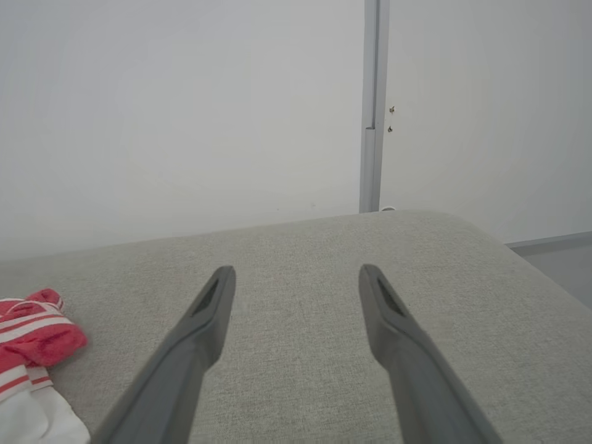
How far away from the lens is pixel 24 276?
38.4 centimetres

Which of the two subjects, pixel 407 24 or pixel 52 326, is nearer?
pixel 52 326

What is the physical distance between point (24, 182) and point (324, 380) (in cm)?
62.4

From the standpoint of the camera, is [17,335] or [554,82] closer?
[17,335]

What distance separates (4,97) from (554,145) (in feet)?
3.837

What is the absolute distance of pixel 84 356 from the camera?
0.255 m

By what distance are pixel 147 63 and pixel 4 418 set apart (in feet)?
1.629

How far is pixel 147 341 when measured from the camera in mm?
266

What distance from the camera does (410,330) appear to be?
0.078 meters

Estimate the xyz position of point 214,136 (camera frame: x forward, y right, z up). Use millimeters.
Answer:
(560, -150, 157)

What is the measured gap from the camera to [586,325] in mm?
259

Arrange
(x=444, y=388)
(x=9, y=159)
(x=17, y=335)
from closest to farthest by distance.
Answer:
(x=444, y=388) < (x=17, y=335) < (x=9, y=159)

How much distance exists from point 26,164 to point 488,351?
71.6 centimetres

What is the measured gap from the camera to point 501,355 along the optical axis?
237 mm

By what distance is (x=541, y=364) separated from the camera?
22.8cm

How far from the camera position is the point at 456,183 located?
0.764 m

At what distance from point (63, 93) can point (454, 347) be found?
643mm

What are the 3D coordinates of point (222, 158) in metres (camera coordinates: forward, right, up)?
(0.578, -0.138, 0.121)

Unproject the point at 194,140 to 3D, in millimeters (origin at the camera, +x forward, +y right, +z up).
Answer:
(555, -185, 149)

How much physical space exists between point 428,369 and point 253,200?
1.885 feet

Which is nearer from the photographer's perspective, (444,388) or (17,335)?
(444,388)

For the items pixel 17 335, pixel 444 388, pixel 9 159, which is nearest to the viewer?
pixel 444 388

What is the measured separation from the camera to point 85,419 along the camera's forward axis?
0.685 ft
